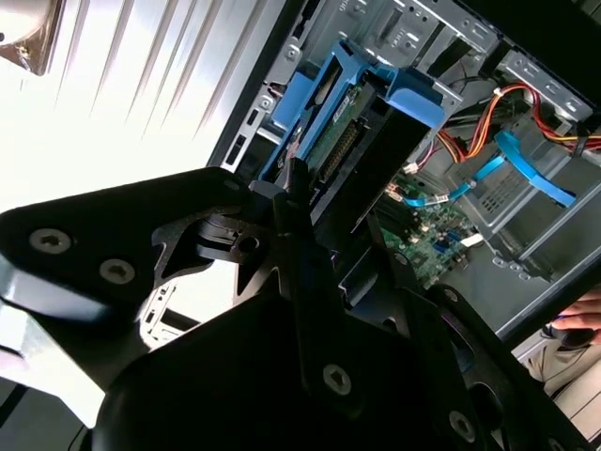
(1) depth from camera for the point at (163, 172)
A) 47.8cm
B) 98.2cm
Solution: A)
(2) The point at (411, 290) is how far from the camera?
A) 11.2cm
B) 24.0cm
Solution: A)
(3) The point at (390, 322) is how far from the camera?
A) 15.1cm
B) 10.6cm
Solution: B)
